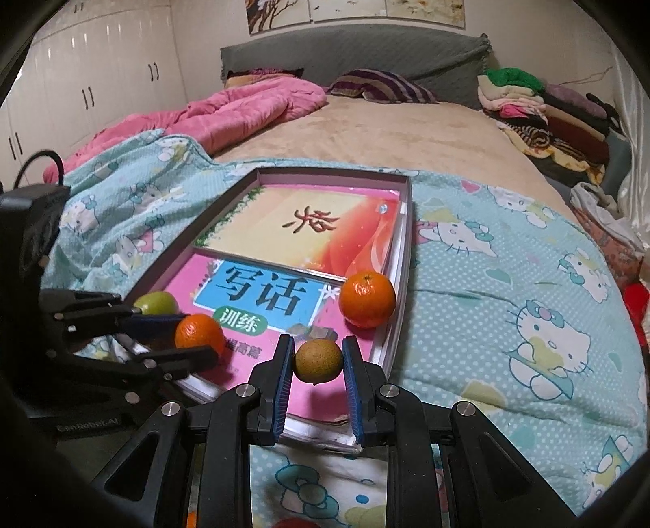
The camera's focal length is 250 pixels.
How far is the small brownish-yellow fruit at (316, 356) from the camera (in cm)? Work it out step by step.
Physical span ≈ 2.1 cm
Opposite edges: (313, 339), (322, 383)
Apparent span = √((322 - 313)² + (383 - 339)²) = 45 px
Distance = focal length · physical span / apparent span = 250 · 2.1 / 45 = 11.7 cm
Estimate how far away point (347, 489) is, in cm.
9.8
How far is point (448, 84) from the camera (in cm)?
117.0
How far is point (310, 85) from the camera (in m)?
1.032
